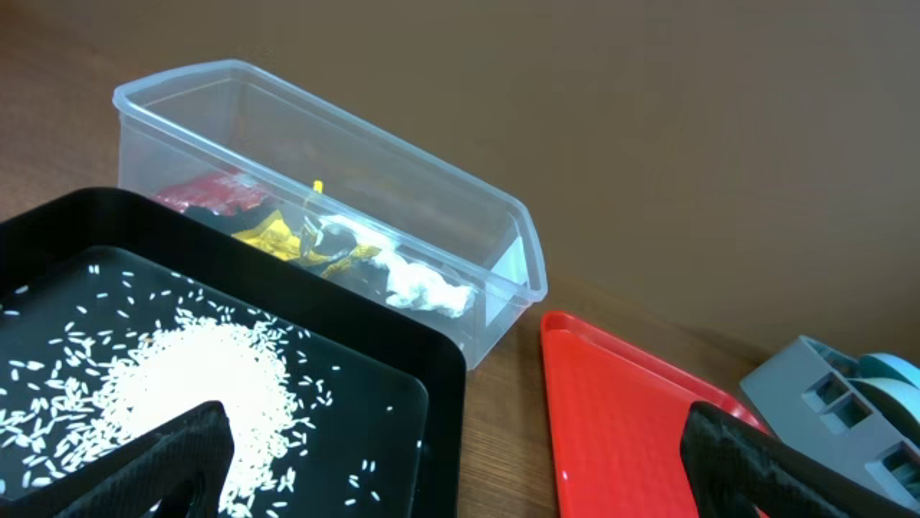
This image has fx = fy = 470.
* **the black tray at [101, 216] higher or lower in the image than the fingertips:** higher
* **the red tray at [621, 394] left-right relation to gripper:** right
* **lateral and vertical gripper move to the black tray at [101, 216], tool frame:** left by 23.1 centimetres and down by 3.3 centimetres
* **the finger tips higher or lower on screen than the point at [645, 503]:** higher
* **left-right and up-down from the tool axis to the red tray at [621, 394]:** right by 16.3 centimetres and down by 25.9 centimetres
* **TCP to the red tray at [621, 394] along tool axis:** 29.5 centimetres
